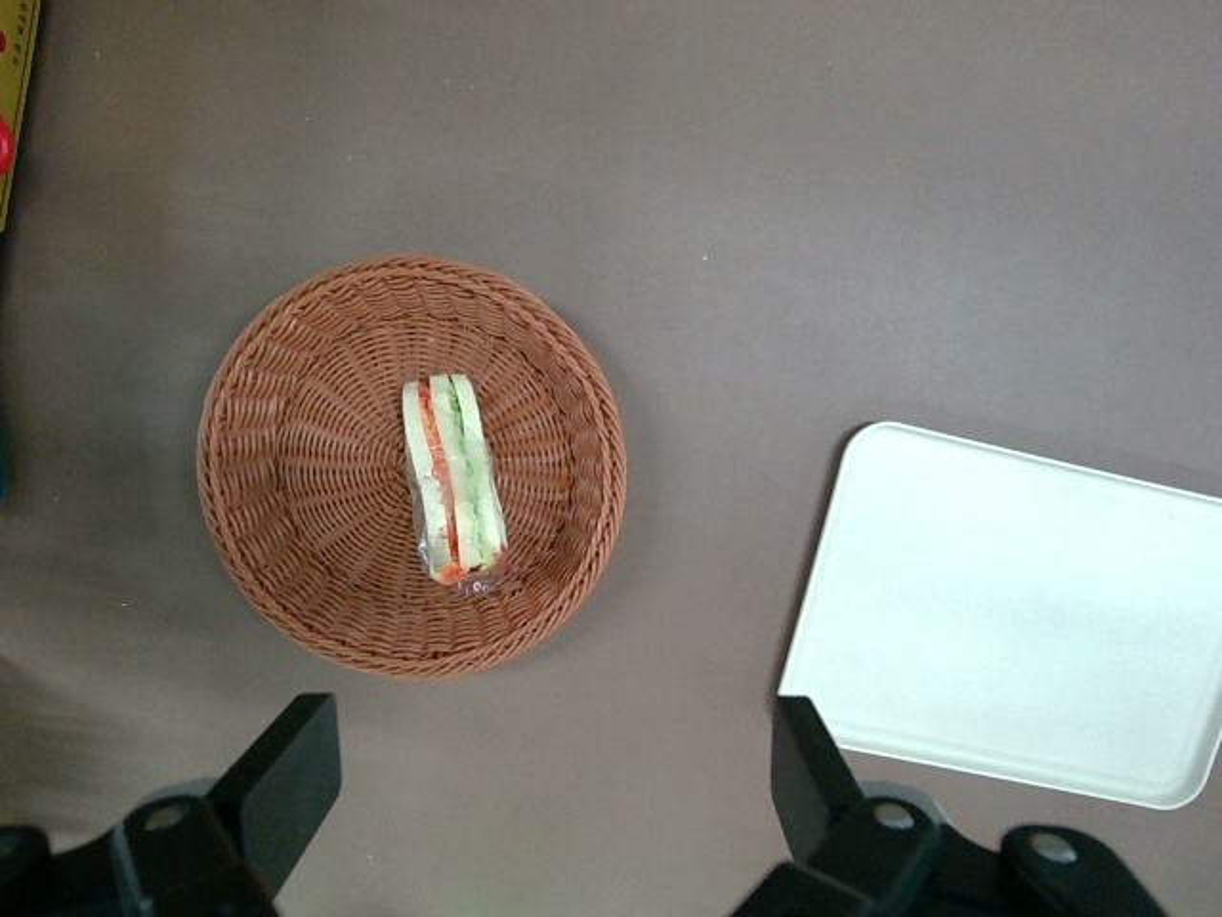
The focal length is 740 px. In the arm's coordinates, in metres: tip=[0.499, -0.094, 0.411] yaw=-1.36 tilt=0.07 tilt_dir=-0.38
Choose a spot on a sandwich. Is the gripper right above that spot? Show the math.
Sandwich: at (453, 478)
Going straight down, the gripper lands at: (577, 482)
Gap right in the image ~ -0.078 m
Gap up in the image ~ 0.013 m
Image right, in the arm's axes = (cos(yaw), sin(yaw)) = (cos(-1.36), sin(-1.36)) = (0.209, -0.978)
Image up, in the arm's axes = (-sin(yaw), cos(yaw)) = (0.978, 0.209)
Move = gap right * image right + gap up * image up = -0.078 * (0.209, -0.978) + 0.013 * (0.978, 0.209) = (-0.004, 0.079) m
New position = tip + move = (0.499, -0.094) + (-0.004, 0.079) = (0.495, -0.015) m
Length of the move = sqrt((-0.004)**2 + 0.079**2) = 0.079 m
Lined up (within 0.02 m)? 0.079 >= 0.02, so no
